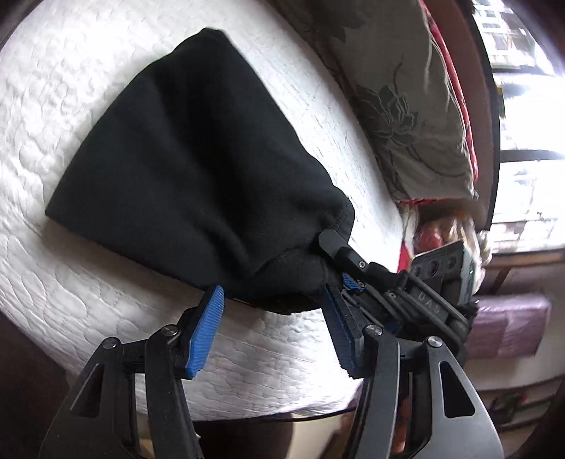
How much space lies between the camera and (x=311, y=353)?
24.0cm

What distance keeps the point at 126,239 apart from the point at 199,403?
0.541 feet

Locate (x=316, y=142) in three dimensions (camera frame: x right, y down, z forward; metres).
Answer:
(0.053, -0.105, 0.239)

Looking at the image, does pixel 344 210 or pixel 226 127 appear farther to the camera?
pixel 344 210

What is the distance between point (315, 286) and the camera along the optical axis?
14.0 centimetres

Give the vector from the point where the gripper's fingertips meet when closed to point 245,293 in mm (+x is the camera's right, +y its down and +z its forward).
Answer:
(-17, 5, 5)

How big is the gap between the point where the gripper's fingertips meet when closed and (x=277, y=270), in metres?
0.012

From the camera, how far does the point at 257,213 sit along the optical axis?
12.7cm

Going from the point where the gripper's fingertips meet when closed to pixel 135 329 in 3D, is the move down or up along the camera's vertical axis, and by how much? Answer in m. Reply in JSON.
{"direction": "down", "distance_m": 0.028}

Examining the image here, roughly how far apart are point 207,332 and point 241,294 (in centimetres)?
5.3

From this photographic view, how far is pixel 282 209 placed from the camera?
0.134 m

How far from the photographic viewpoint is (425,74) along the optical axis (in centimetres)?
24.6

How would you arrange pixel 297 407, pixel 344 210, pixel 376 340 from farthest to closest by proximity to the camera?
pixel 297 407 → pixel 344 210 → pixel 376 340

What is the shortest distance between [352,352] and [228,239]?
0.088 meters

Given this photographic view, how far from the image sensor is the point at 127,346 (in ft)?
0.201

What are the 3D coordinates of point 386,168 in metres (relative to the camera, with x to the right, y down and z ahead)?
(0.294, -0.161, 0.488)

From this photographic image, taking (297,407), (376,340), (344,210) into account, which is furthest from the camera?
(297,407)

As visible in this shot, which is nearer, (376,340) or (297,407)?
(376,340)

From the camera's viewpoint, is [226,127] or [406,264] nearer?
[226,127]

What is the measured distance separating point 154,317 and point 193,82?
0.148 metres

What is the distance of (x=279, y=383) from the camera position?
20.3cm

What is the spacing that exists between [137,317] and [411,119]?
1.724 ft

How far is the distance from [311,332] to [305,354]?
0.029 m

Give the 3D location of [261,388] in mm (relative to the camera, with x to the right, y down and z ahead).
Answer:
(-11, 167, 188)

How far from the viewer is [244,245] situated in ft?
0.418

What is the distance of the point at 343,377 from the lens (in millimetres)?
307

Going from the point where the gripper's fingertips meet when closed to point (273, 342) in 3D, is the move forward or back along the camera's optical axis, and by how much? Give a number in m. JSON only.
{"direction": "forward", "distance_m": 0.064}
